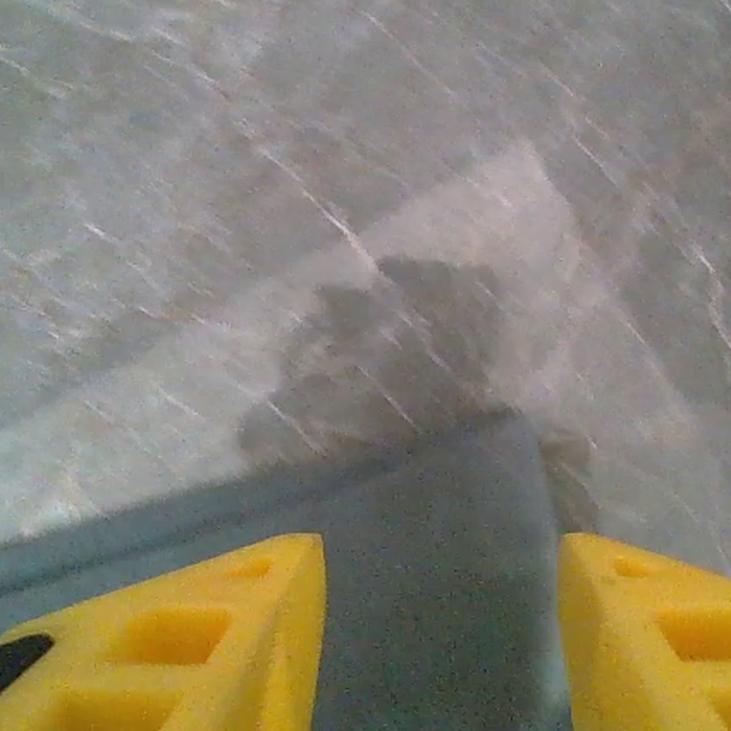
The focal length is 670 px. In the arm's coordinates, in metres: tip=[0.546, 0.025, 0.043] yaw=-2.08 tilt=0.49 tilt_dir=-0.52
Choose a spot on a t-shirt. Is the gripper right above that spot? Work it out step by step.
T-shirt: at (434, 544)
Going straight down, the gripper lands at: (442, 523)
Offset right in the image ≈ -0.001 m
Offset up in the image ≈ -0.004 m
Image right, in the arm's axes = (cos(yaw), sin(yaw)) = (cos(-2.08), sin(-2.08)) = (-0.487, -0.873)
Image up, in the arm's axes = (-sin(yaw), cos(yaw)) = (0.873, -0.487)
Move = offset right * image right + offset up * image up = -0.001 * (-0.487, -0.873) + (-0.004) * (0.873, -0.487) = (-0.003, 0.003) m
New position = tip + move = (0.546, 0.025) + (-0.003, 0.003) = (0.543, 0.028) m
Distance to move = sqrt((-0.003)^2 + 0.003^2) = 0.004 m
Lined up (within 0.02 m)? 0.004 < 0.02, so yes
